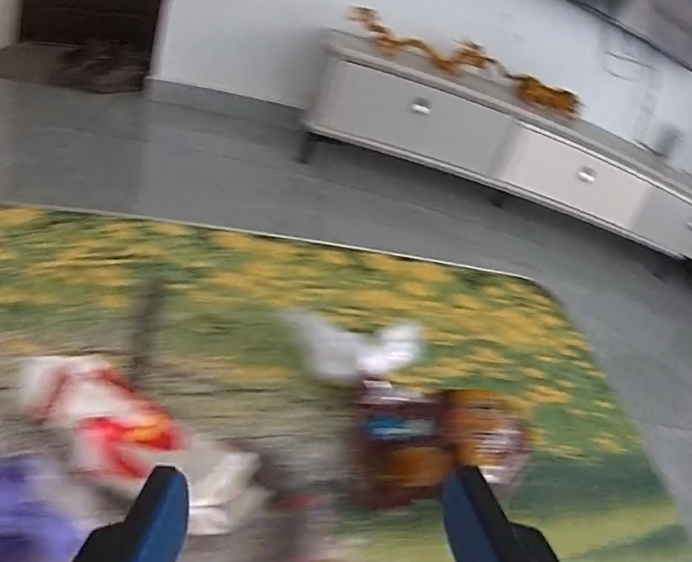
The range from the camera to point (x=194, y=372) is 32cm.
Looking through the camera, point (x=284, y=95) is about 190cm away.
The extra depth of point (x=0, y=66) over point (x=239, y=532) is 165cm.
Along the camera's viewing axis, point (x=632, y=457) is 37cm out.
Going straight from point (x=194, y=372) to point (x=239, y=532) covers 11cm.
The distance between the lens and point (x=219, y=147) is 169cm.
Point (x=382, y=483) sits 28cm from the camera.
